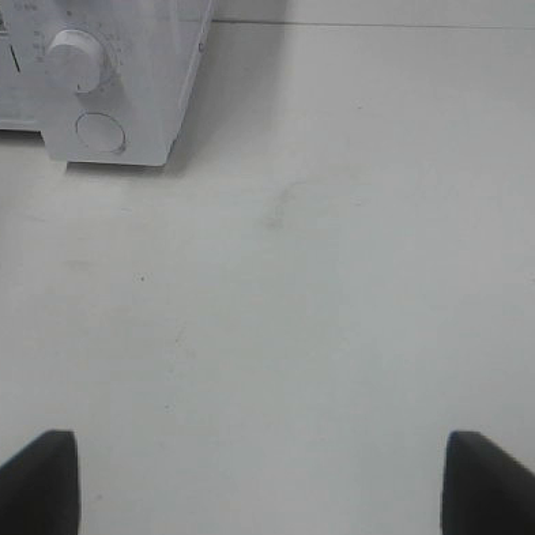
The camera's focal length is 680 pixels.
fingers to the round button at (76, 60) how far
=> 386 mm
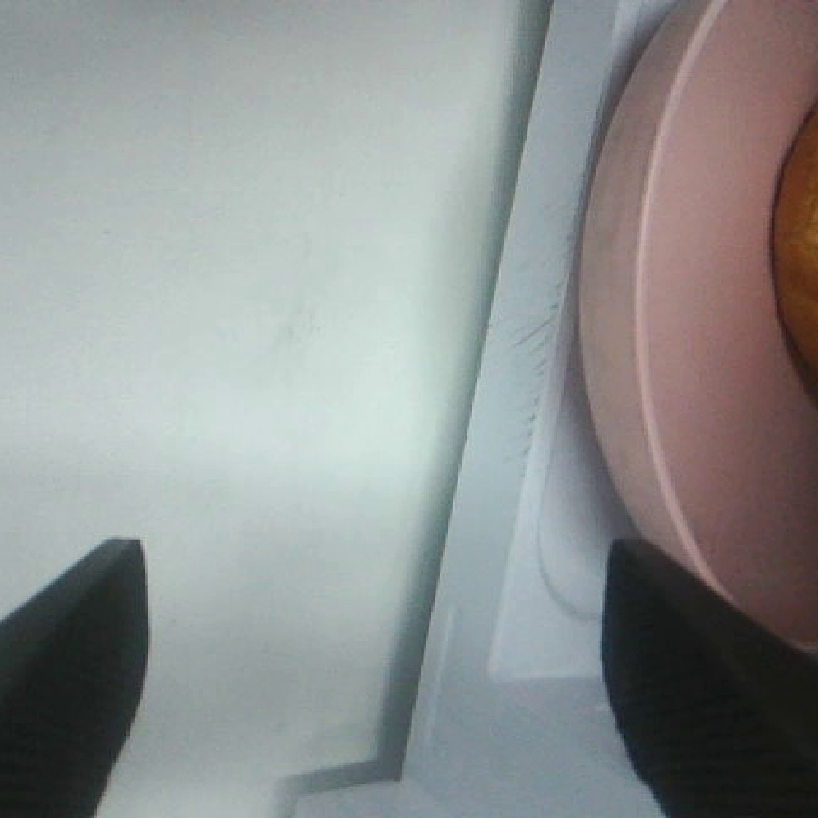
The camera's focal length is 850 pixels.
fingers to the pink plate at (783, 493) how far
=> 204 mm
